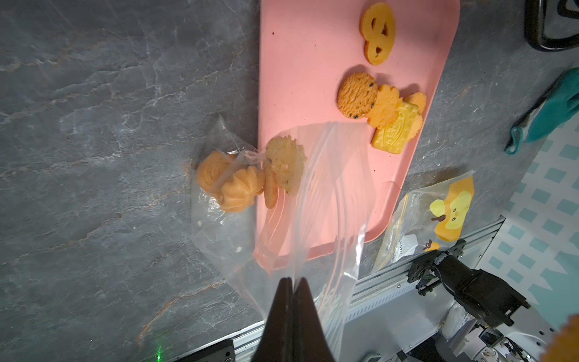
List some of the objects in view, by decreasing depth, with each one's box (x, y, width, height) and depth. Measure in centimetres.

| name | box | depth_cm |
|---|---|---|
| yellow wrapped snack | [371, 102, 47, 52] | 24.1 |
| round brown cookie | [337, 72, 41, 47] | 20.2 |
| pretzel shaped cookie | [360, 2, 36, 63] | 18.6 |
| pink tray | [258, 0, 202, 241] | 17.7 |
| yellow wrapped snack | [196, 151, 40, 41] | 16.9 |
| yellow wrapped snack | [221, 166, 43, 47] | 15.8 |

